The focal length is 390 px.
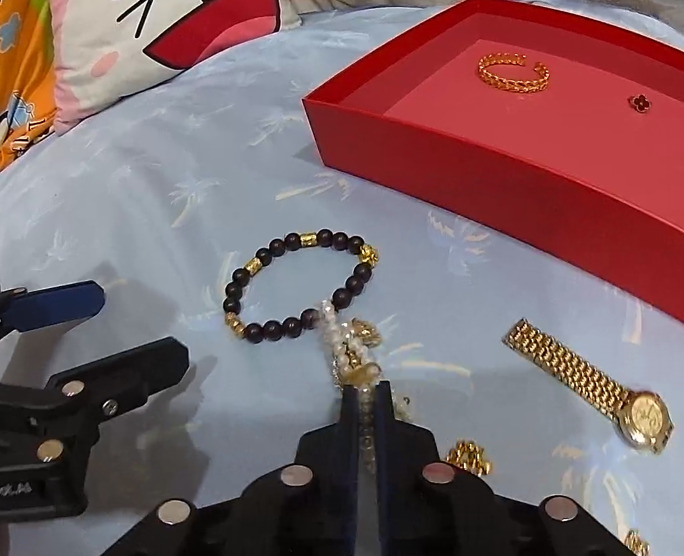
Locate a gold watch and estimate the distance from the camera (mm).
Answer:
(594, 386), 121 mm

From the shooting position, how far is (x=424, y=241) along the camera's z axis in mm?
182

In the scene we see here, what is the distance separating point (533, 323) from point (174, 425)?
5.88 inches

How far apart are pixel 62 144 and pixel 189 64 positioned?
19.4 centimetres

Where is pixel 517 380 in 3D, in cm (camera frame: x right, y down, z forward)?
(6.4, 3.7, 13.1)

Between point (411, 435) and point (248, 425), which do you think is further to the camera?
point (248, 425)

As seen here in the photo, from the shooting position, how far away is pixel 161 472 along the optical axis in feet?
0.408

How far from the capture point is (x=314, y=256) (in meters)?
0.186

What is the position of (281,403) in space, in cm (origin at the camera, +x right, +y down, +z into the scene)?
(-2.3, 4.6, 13.9)

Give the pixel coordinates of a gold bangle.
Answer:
(513, 72)

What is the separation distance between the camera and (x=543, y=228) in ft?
0.517

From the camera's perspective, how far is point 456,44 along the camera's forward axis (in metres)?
0.295

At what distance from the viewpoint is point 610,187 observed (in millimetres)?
184

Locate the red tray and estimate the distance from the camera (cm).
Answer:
(524, 172), 14.3 cm

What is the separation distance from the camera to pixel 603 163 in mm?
195

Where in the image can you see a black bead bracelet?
[301,287]

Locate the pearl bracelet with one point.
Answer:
(346, 344)

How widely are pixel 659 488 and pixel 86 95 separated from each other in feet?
2.079

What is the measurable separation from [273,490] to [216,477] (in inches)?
2.59

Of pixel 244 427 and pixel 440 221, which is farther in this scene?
pixel 440 221

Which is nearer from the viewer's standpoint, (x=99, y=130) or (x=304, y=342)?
(x=304, y=342)

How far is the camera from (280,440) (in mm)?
129
